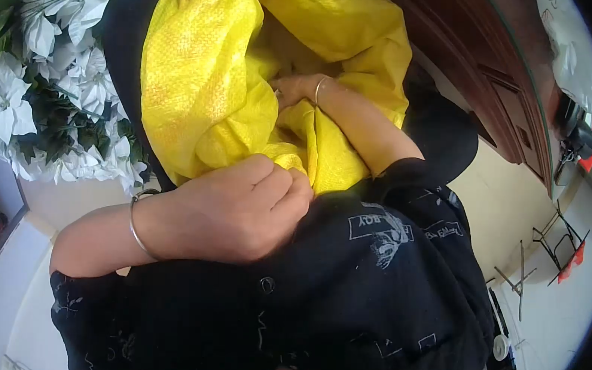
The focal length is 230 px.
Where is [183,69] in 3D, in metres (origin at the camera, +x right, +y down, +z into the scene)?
(-0.067, -0.071, 0.116)

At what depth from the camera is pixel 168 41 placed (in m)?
0.103

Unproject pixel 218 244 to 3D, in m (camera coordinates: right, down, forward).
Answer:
(-0.049, 0.039, 0.139)

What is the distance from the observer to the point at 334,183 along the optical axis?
0.248 m

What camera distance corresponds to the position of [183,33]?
0.104 m

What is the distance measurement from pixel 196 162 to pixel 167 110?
0.133 feet

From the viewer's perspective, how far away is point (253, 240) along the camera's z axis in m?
0.137

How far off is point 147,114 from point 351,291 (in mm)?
178

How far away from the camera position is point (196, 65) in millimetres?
118

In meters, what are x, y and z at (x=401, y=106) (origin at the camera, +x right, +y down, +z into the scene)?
(0.190, -0.135, 0.358)

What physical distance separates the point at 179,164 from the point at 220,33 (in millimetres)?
93

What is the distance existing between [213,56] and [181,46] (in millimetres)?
22

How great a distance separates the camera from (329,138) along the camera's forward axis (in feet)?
0.978

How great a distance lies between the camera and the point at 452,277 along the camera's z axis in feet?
0.480

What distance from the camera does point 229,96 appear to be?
0.417 feet

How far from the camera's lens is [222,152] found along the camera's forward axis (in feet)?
0.493
